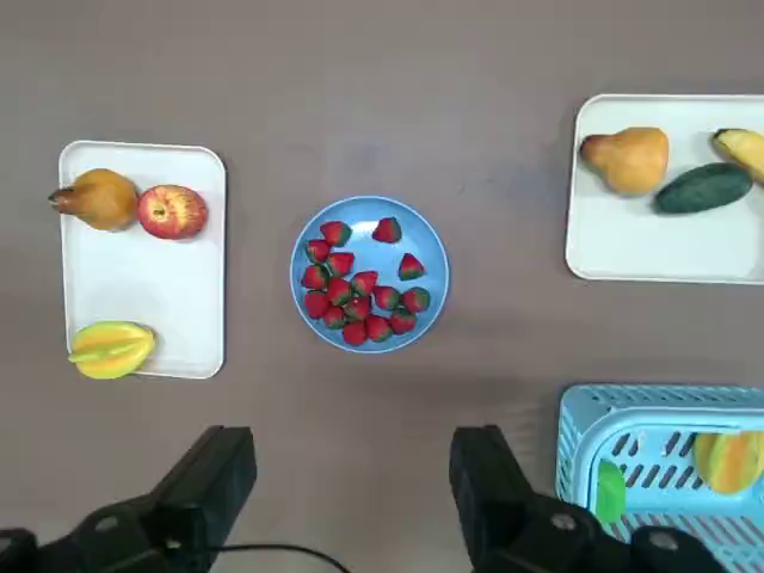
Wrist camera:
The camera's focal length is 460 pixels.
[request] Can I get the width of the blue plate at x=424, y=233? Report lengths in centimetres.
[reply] Roughly 20 centimetres
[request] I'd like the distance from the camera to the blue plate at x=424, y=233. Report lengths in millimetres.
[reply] Roughly 573 millimetres
